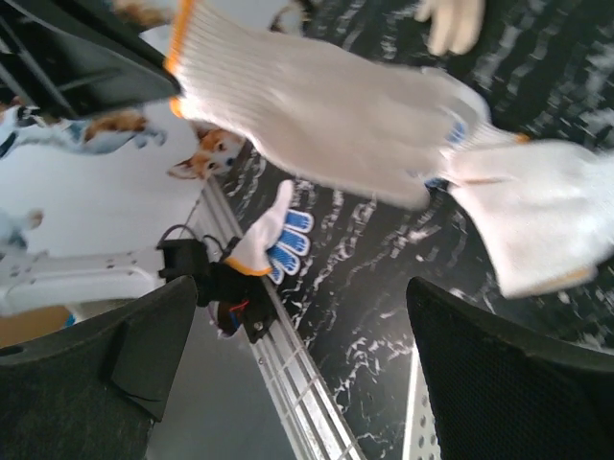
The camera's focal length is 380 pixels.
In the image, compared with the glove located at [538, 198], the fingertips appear lower.
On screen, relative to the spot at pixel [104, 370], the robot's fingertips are higher.
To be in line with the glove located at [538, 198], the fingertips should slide 19.2 cm right.
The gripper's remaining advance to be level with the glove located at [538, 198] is 14.0 cm.
